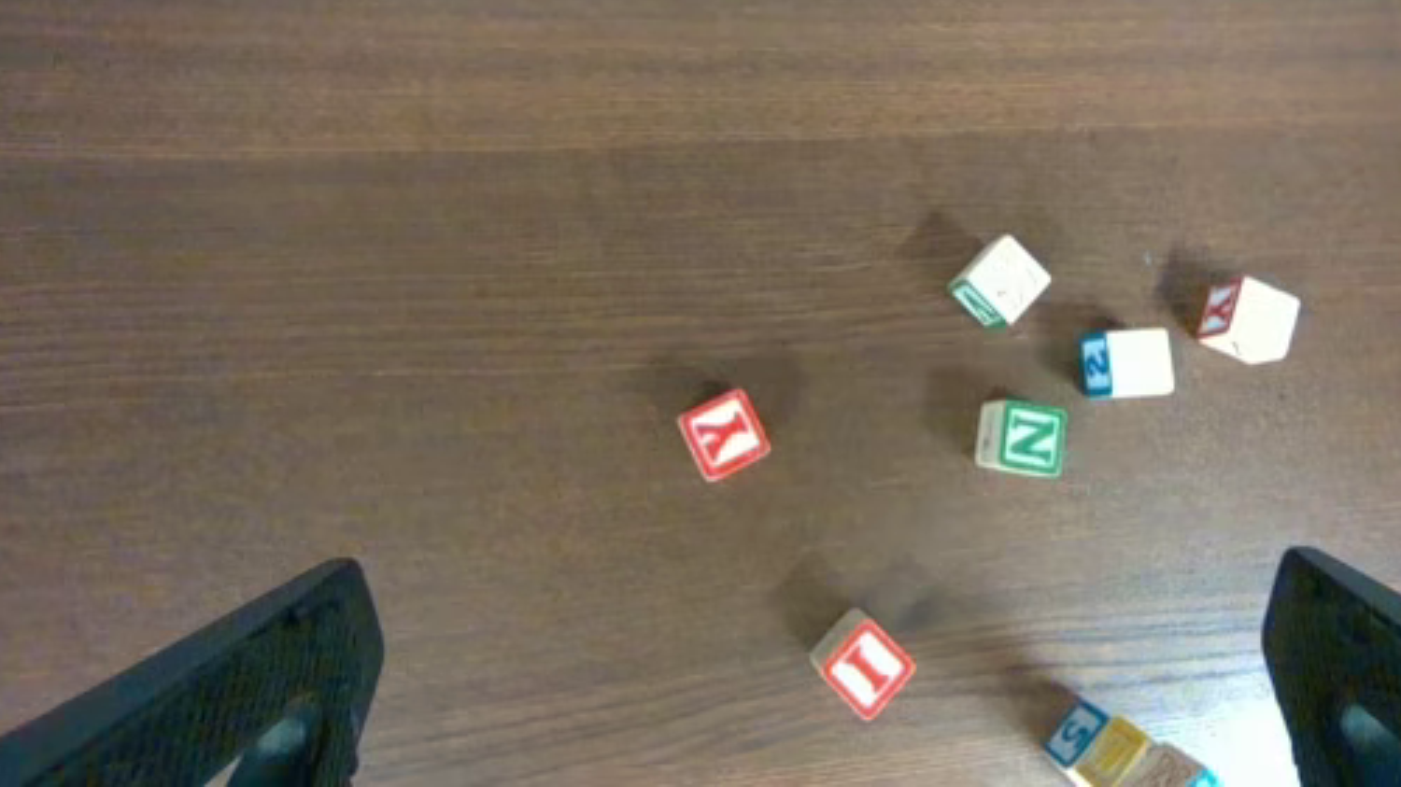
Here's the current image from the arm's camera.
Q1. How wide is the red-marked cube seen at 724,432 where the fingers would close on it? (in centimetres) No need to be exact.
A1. 3 cm.

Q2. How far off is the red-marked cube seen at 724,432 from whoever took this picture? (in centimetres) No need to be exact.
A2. 38 cm.

